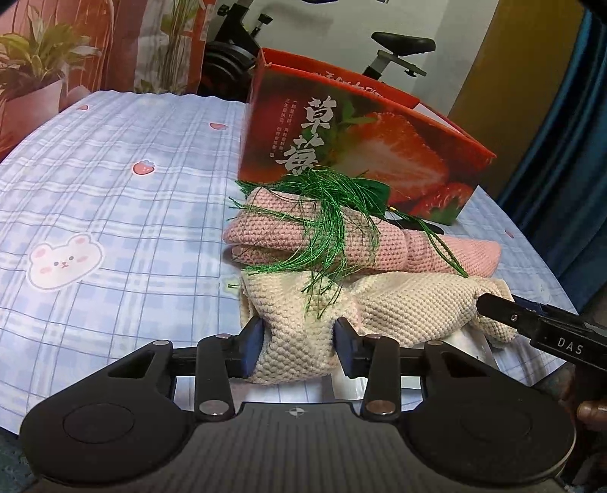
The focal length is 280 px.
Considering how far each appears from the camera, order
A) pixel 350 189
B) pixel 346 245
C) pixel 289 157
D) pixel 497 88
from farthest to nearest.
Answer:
pixel 497 88
pixel 289 157
pixel 350 189
pixel 346 245

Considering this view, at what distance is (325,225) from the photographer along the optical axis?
202 millimetres

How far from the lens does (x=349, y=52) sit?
1067mm

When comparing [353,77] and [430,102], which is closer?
[353,77]

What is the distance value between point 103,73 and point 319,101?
0.56 metres

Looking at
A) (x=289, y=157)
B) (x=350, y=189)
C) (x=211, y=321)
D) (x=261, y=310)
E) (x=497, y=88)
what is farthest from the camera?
(x=497, y=88)

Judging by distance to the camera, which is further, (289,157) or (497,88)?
(497,88)

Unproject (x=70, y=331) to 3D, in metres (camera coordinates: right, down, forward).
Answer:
(-0.143, 0.047, 0.131)

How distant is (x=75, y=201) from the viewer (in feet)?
0.66

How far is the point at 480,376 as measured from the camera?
6.8 cm

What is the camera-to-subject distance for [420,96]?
1049 millimetres

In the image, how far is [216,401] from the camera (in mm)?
62

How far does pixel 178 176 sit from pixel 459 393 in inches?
11.53

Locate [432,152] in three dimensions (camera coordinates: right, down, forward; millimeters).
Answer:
(152, -119, 282)

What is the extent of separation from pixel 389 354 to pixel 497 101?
929 mm

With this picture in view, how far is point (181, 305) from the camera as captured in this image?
17.3 centimetres

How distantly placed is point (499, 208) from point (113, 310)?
0.72 metres

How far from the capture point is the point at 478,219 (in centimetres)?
43.7

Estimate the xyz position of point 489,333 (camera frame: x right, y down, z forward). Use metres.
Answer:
(0.171, 0.068, 0.206)

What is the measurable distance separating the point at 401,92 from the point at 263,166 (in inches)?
13.27

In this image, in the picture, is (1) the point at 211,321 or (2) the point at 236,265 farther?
(2) the point at 236,265

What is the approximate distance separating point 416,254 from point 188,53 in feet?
3.12

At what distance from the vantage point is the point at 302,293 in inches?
6.12
